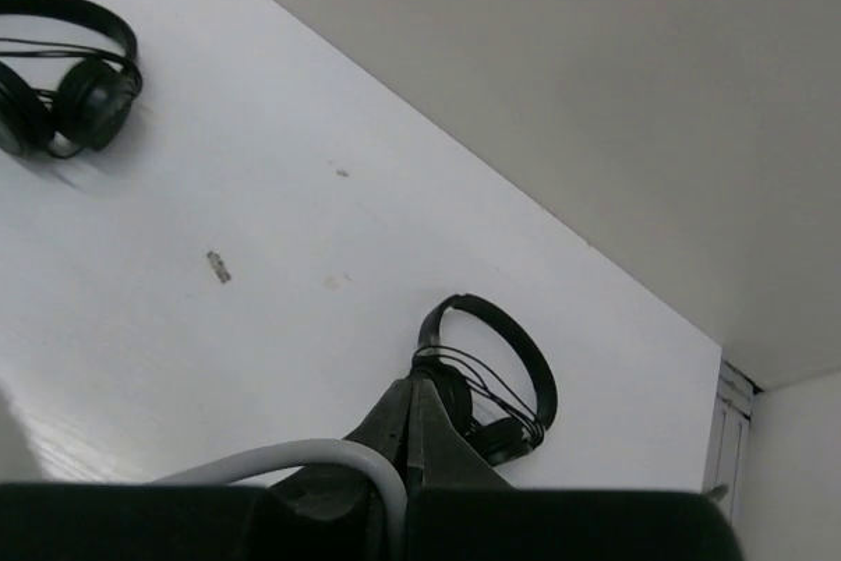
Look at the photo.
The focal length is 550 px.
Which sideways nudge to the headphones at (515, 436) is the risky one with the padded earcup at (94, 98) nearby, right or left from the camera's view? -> left
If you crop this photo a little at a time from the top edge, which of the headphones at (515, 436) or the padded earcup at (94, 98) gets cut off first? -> the padded earcup
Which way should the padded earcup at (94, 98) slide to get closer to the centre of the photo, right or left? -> right
